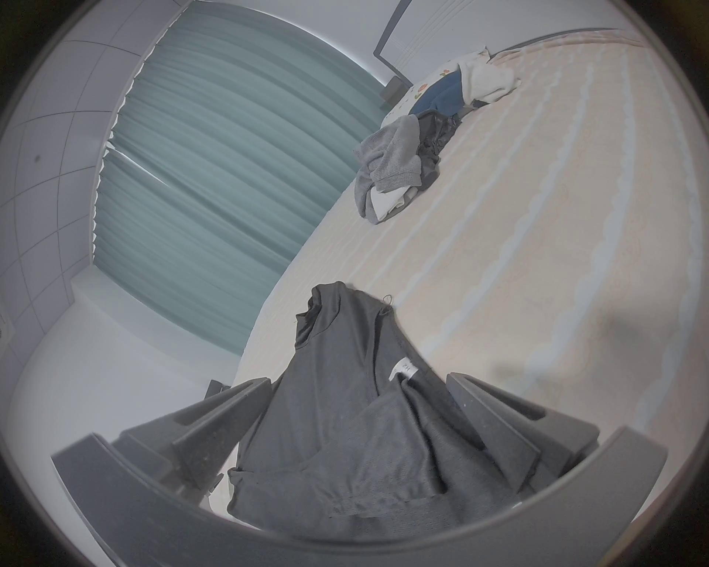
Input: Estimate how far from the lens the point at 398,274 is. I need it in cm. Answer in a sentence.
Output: I'd estimate 26.0 cm.
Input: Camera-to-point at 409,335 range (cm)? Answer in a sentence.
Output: It's about 19.1 cm away.
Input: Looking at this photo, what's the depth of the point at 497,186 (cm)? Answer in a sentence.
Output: It's 18.0 cm away.
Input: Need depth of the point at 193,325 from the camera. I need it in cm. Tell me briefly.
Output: Maybe 188.7 cm.
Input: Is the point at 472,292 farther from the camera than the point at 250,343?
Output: No
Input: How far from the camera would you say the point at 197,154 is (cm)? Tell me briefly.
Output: 106.1 cm or so.
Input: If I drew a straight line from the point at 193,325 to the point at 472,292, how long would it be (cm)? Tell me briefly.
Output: Estimated: 274.4 cm.
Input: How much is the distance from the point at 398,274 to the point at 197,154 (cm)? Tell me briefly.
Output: Close to 182.9 cm.
